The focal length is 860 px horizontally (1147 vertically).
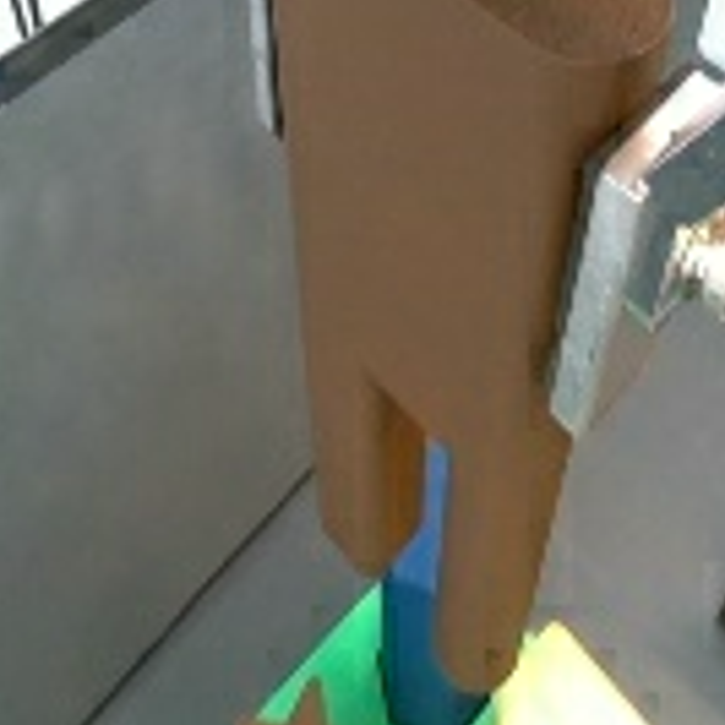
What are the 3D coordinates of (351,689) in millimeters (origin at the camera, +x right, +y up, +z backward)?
(-5, -111, -382)

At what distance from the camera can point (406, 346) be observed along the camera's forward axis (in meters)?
0.161

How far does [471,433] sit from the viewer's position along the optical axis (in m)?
0.158

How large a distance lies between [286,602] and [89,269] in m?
0.165

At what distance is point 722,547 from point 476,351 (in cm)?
37.7

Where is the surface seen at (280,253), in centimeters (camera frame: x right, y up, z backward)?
(-4.6, 4.6, -48.5)

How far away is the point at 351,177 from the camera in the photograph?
0.490 ft

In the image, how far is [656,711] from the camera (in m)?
0.424

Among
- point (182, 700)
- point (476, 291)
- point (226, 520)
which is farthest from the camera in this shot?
point (226, 520)

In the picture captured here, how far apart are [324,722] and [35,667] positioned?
16.9 centimetres

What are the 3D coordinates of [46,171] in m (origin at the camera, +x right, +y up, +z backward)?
(-0.154, 0.070, -0.420)

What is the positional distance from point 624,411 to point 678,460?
0.127 ft

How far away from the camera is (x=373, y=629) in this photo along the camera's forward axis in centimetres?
39.6

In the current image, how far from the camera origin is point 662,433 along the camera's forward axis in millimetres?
506

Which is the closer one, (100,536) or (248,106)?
(100,536)

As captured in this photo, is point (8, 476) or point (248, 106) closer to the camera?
point (8, 476)

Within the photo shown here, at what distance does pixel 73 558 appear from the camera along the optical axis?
0.423 metres

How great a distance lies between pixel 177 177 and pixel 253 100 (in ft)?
0.184

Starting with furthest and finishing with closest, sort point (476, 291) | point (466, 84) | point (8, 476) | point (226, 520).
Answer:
point (226, 520), point (8, 476), point (476, 291), point (466, 84)

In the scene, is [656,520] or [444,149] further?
[656,520]

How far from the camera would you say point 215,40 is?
0.468 meters

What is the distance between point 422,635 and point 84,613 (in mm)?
195

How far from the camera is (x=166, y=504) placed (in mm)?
449
